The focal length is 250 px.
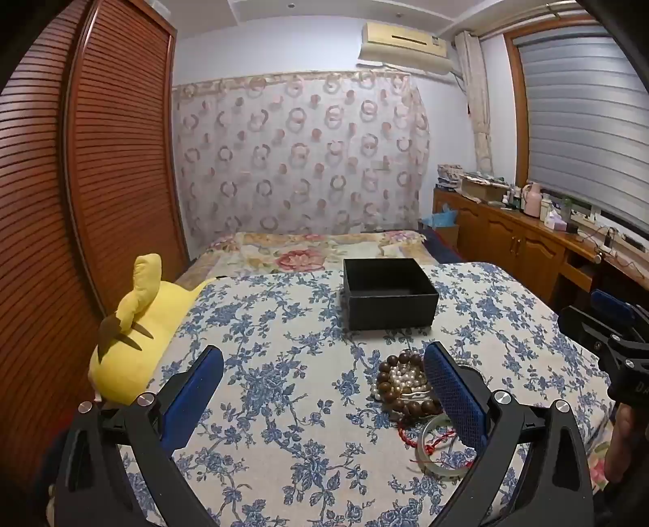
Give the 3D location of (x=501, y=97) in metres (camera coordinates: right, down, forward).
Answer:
(1.546, -1.557, 1.330)

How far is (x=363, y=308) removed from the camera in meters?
0.331

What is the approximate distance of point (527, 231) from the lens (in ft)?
3.750

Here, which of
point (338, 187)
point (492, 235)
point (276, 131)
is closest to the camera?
point (492, 235)

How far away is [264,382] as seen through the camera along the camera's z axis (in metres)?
0.269

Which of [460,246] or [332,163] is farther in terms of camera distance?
[332,163]

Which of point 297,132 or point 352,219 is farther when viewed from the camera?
point 352,219

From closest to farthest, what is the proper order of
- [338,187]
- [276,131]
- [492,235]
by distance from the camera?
[492,235], [276,131], [338,187]

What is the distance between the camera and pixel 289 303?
1.380ft

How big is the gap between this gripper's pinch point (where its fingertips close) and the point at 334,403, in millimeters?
151

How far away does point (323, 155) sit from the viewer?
6.534 feet

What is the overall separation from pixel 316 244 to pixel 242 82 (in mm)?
1633

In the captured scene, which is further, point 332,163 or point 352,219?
point 352,219

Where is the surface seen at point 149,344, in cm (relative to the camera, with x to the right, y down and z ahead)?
(-40.1, 15.6, 45.3)

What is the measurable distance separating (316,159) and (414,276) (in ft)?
6.198

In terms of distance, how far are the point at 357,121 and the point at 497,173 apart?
134.8cm

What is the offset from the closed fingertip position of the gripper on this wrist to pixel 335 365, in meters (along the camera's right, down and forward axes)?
(0.013, 0.075, 0.163)

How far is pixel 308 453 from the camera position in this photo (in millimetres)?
189

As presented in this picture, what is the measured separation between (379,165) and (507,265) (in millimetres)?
1374

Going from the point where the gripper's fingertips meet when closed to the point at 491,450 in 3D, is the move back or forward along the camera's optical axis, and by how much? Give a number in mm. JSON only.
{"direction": "back", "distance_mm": 90}

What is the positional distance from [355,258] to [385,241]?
0.299m

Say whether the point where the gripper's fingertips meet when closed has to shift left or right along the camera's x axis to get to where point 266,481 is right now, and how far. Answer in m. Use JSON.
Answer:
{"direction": "left", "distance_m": 0.050}

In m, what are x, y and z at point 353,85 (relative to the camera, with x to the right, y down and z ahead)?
(0.255, -1.676, 1.720)

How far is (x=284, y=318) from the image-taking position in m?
0.382

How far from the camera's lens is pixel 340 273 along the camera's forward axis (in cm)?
51.3

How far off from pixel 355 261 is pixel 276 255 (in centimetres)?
97.4

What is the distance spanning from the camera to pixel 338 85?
67.44 inches
